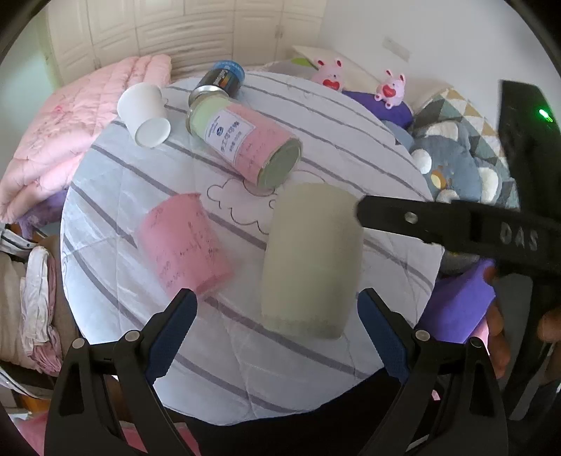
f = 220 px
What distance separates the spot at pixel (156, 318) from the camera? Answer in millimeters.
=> The spot at pixel (156, 318) appears at a camera distance of 80 millimeters.
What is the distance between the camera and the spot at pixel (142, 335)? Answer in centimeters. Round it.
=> Measured from the camera, the spot at pixel (142, 335) is 7 centimeters away.
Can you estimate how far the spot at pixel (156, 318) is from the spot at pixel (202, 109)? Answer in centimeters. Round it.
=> The spot at pixel (156, 318) lies at a distance from the spot at pixel (202, 109) of about 22 centimeters.
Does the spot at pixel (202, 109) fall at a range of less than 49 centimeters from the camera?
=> Yes
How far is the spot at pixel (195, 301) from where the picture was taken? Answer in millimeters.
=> The z-distance from the camera to the spot at pixel (195, 301) is 110 millimeters.
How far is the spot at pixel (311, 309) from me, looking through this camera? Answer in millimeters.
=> From the viewpoint of this photo, the spot at pixel (311, 309) is 124 millimeters away.
